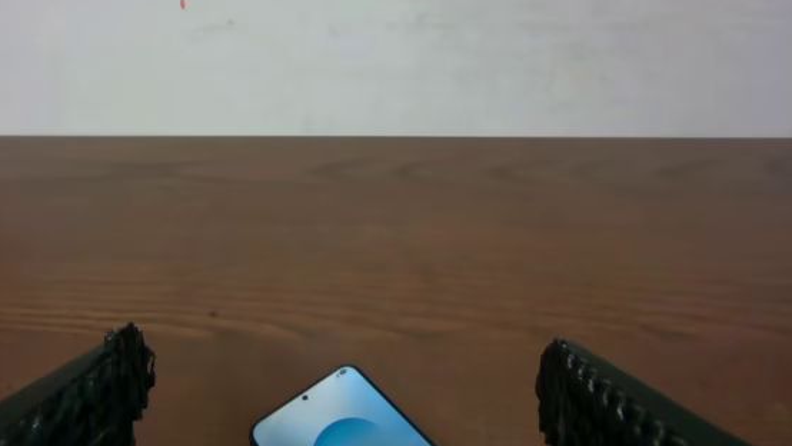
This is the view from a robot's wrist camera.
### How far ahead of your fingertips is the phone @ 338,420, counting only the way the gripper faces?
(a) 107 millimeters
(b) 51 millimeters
a

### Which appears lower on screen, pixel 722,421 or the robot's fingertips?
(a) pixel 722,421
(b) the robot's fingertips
a

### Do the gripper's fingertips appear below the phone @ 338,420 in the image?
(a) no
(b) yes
a

